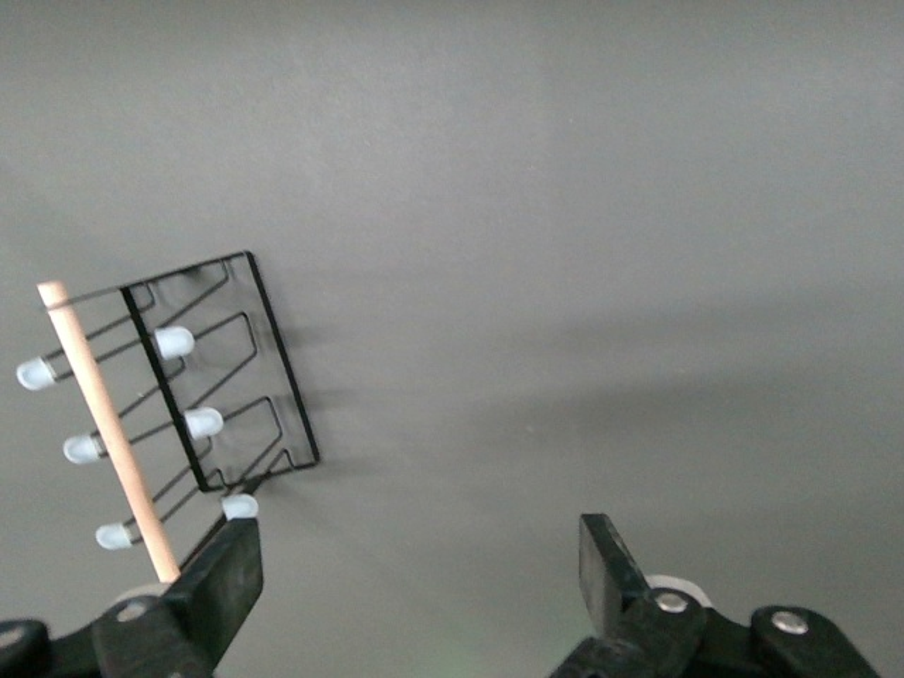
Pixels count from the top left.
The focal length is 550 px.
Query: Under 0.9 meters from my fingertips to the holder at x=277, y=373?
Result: yes
